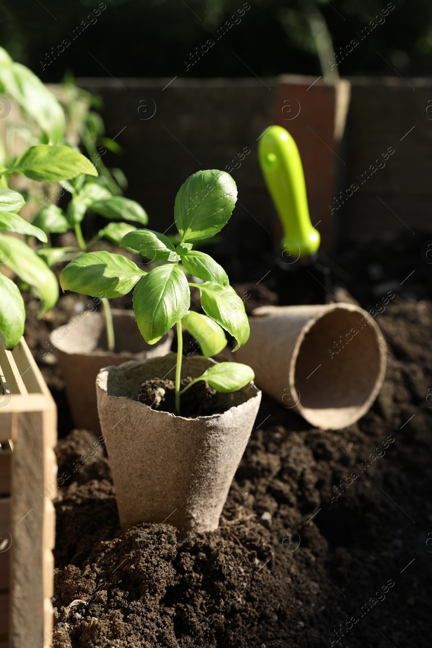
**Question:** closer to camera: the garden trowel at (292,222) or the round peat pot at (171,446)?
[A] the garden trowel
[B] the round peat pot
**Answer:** B

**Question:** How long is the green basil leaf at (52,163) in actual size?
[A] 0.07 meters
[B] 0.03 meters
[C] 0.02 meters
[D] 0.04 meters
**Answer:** D

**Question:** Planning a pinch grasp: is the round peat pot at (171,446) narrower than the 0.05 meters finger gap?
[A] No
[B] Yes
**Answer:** A

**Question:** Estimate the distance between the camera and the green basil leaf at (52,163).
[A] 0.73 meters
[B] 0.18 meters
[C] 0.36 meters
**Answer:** C

